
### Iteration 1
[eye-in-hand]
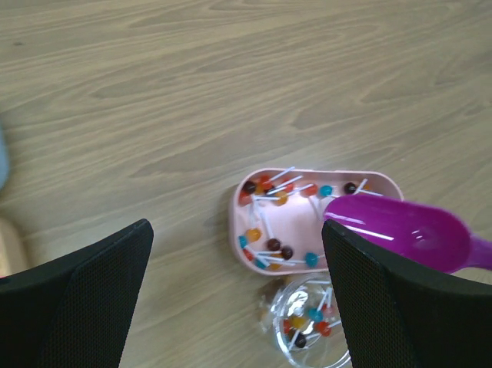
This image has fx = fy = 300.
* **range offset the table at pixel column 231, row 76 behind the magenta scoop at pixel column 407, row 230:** 10 cm
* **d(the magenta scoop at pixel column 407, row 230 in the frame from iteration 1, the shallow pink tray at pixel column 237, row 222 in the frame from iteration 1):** 15 cm

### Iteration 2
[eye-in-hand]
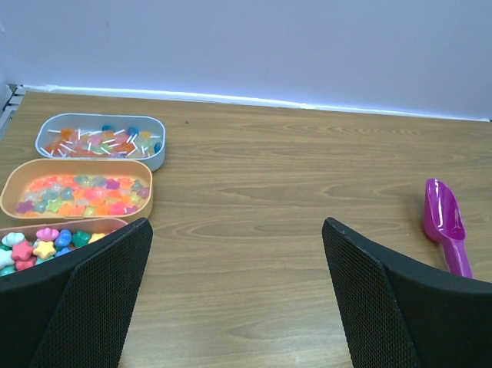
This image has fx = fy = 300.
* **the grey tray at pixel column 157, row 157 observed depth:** 49 cm
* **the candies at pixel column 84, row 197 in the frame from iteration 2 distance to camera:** 44 cm
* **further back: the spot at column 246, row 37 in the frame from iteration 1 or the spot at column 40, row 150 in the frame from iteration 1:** the spot at column 246, row 37 in the frame from iteration 1
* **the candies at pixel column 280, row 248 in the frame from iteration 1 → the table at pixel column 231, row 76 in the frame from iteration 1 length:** 21 cm
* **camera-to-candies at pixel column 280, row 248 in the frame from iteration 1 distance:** 32 cm
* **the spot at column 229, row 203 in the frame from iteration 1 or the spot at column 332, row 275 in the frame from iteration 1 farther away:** the spot at column 229, row 203 in the frame from iteration 1
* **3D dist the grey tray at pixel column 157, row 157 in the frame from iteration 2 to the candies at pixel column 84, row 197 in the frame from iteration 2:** 12 cm
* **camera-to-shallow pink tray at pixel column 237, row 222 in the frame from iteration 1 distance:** 30 cm
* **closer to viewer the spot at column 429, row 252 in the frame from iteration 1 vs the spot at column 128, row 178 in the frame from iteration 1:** the spot at column 429, row 252 in the frame from iteration 1
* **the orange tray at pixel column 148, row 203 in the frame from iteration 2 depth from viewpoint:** 43 cm
